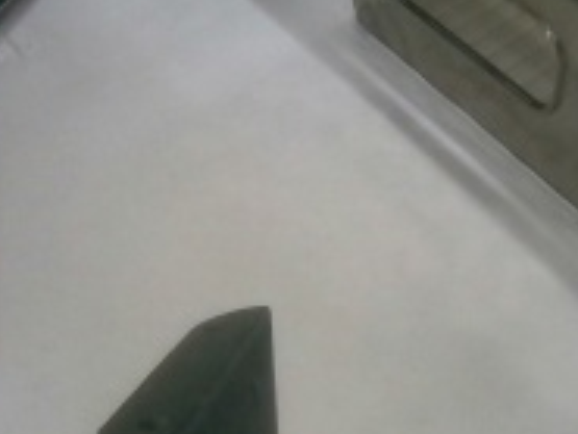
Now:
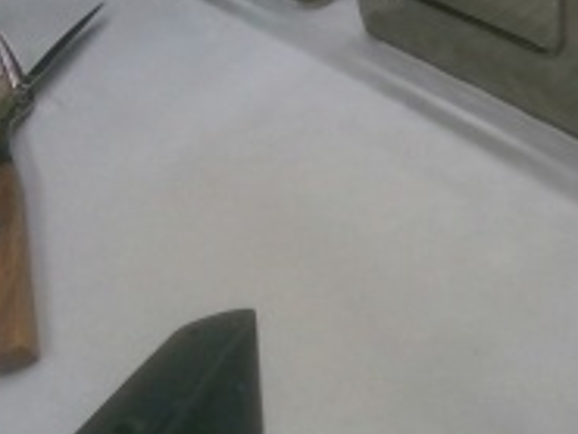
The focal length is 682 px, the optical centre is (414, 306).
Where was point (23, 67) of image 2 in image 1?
out of view
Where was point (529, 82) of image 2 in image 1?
[518, 126]
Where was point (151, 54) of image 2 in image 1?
[121, 4]
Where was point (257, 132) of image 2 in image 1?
[229, 124]
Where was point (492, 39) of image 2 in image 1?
[486, 74]
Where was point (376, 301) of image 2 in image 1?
[332, 347]
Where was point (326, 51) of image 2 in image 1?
[312, 35]
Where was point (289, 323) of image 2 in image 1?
hidden
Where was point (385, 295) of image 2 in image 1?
[342, 341]
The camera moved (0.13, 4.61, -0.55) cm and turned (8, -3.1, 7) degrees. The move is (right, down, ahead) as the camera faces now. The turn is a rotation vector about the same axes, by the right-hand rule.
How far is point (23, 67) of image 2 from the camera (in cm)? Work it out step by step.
Match in image 1: out of view, so can't triangulate
Depth by eye ≈ 33.3 cm
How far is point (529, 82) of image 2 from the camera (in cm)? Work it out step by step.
Match in image 1: (518, 126)
Lens distortion: small
Corrected for the turn = (518, 126) rotated by (-8, 3.1, -7) degrees = (536, 210)
Disparity in y = 210 − 82 = 128 px
Pixels from centre = 210 − 306 = -96 px
Depth = (focal length × move down − pixels from centre × move ahead) ÷ disparity = (682 × 4.61 − (-96) × (-0.55)) ÷ 128 = (3144.02 − 52.8) ÷ 128 = 3091.22 ÷ 128 = 24.2 cm
